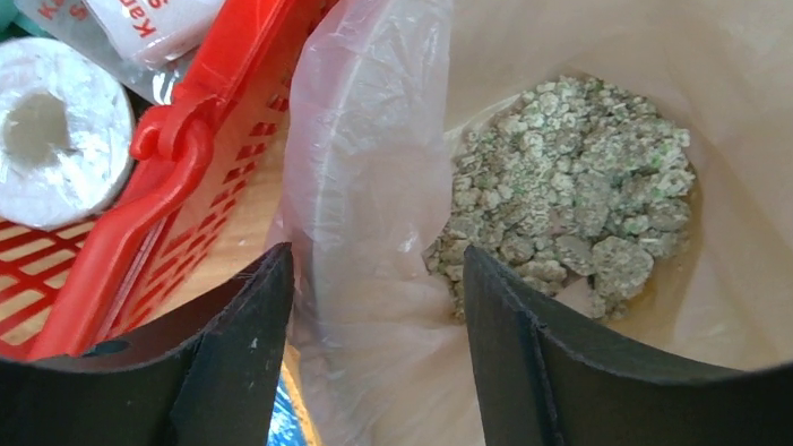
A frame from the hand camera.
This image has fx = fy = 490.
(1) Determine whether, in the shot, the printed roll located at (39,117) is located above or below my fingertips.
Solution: above
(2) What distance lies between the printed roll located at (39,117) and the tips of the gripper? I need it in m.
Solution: roughly 0.216 m
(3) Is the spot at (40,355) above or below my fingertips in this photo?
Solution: below
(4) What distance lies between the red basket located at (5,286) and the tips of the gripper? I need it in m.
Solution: roughly 0.216 m
